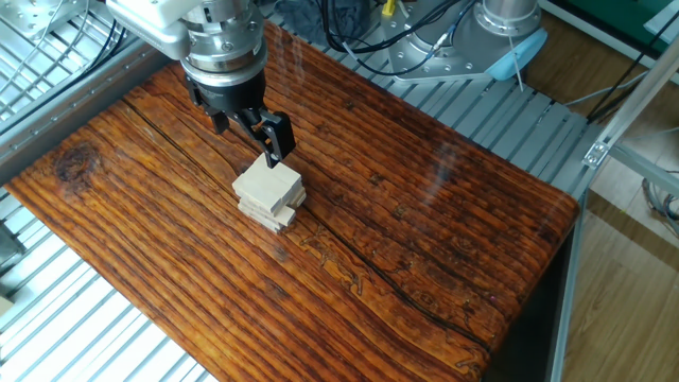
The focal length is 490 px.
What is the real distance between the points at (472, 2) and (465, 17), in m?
0.03
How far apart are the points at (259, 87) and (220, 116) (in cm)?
12.8
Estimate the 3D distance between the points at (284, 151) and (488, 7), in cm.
46.6
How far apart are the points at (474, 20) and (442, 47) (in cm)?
13.6
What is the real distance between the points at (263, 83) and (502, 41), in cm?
49.2
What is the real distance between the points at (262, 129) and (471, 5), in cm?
52.2
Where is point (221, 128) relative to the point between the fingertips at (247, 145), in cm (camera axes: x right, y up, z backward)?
-3.7, 2.3, -0.6
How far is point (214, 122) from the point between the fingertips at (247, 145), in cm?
5.1
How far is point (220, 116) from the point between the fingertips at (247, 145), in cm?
5.2
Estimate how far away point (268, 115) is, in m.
0.54
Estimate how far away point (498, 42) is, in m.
0.84
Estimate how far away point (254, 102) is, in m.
0.53
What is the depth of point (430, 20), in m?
0.94
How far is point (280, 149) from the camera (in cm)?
56.5
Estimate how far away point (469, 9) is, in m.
0.89
